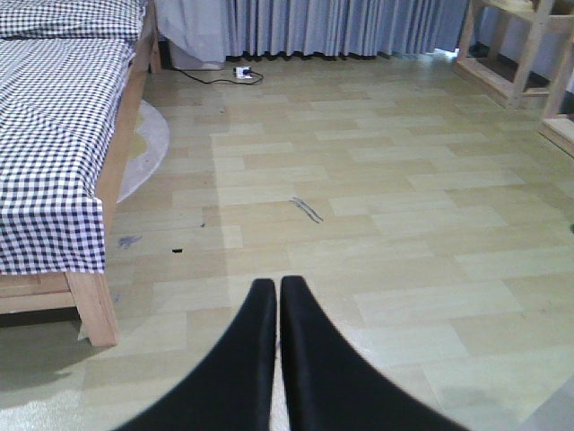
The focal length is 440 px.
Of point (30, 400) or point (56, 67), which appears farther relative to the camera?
point (56, 67)

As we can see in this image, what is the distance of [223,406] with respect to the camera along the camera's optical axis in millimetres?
64

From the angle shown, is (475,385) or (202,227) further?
(202,227)

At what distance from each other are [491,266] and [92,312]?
123.1 centimetres

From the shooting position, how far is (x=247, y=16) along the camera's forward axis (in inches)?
117.60

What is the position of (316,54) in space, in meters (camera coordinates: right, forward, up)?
(0.293, 3.332, 1.063)

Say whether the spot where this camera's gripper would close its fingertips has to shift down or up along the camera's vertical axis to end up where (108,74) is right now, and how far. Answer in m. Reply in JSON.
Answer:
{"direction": "up", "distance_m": 0.425}

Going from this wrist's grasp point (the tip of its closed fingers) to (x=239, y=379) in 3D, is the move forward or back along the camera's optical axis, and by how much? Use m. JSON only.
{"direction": "back", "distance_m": 0.049}

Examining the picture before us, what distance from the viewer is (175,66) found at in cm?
292.4

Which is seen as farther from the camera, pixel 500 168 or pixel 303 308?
pixel 500 168

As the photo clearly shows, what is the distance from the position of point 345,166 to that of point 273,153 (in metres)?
0.338

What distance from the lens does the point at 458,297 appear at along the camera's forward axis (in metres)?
1.367

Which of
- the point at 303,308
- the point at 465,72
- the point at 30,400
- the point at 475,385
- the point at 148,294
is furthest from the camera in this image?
the point at 465,72

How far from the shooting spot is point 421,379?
112.9 cm

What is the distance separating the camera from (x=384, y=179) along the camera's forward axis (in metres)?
1.923

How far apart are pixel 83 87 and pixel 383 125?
154.2cm

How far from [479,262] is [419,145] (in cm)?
82.9

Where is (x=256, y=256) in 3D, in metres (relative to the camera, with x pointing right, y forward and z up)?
(-0.067, 1.484, -0.201)

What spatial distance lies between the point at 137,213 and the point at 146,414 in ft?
5.466

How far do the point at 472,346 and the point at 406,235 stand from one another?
47.3cm

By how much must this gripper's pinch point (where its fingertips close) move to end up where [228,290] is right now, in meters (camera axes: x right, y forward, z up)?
(-0.148, 1.227, -0.255)

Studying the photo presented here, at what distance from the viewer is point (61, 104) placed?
1.227 m

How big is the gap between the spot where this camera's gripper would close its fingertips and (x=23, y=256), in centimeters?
101.5

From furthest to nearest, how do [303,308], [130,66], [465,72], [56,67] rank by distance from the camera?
[465,72] > [130,66] > [56,67] > [303,308]

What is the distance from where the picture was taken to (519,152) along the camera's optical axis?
2170 millimetres

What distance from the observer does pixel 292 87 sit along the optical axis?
9.122ft

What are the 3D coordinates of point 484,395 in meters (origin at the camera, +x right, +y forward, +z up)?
(0.509, 1.098, -0.488)
